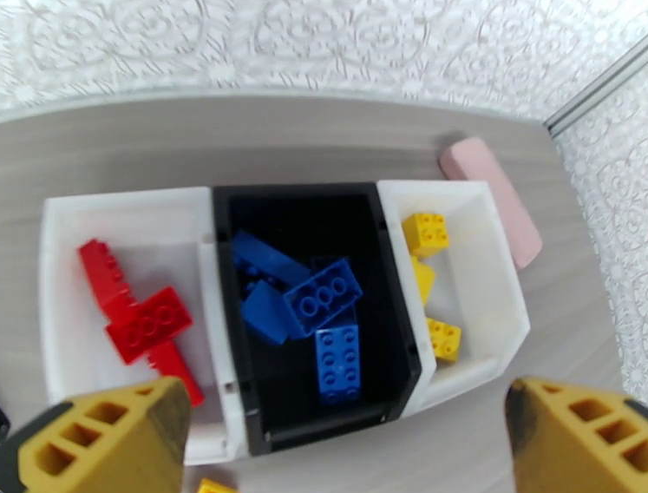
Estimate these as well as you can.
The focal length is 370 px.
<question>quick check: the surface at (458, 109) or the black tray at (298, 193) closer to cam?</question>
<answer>The black tray at (298, 193).</answer>
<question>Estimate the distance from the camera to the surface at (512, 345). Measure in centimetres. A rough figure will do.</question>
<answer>28 cm.</answer>
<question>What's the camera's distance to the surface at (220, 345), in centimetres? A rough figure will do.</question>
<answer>19 cm.</answer>
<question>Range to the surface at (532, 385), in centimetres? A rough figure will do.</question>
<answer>8 cm.</answer>
